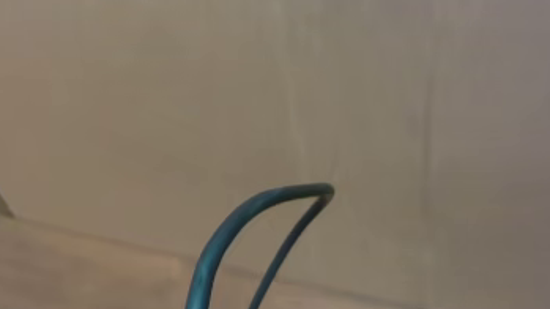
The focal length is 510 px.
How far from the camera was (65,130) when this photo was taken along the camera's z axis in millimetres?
751

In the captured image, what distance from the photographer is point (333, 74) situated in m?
0.523

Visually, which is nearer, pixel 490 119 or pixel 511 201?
pixel 490 119

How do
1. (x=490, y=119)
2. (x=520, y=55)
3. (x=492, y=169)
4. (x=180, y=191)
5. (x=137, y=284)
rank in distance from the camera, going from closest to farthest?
(x=520, y=55) < (x=490, y=119) < (x=492, y=169) < (x=180, y=191) < (x=137, y=284)

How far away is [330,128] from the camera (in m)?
0.567

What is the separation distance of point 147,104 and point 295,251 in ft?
0.937

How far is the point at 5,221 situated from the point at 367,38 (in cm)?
88.9

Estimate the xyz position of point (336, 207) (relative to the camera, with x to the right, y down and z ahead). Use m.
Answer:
(0.072, 0.065, 0.636)

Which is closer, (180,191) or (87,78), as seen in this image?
(87,78)

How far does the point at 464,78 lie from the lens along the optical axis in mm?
480

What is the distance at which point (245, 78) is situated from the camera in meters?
0.564

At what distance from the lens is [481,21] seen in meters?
0.444

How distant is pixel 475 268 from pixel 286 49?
332 mm

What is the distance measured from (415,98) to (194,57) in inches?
9.27

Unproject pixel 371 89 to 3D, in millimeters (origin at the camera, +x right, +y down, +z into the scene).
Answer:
(90, -62, 518)

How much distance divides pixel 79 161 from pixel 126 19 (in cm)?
31.0

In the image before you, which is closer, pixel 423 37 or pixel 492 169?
pixel 423 37

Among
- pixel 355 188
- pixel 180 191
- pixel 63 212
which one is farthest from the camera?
pixel 63 212

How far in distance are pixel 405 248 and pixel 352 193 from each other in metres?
0.097

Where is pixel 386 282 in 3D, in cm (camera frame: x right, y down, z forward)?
(14.3, 16.8, 68.7)

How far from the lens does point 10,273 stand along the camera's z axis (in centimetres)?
89.1

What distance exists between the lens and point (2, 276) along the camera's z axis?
0.887m

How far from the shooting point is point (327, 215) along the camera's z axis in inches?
25.62
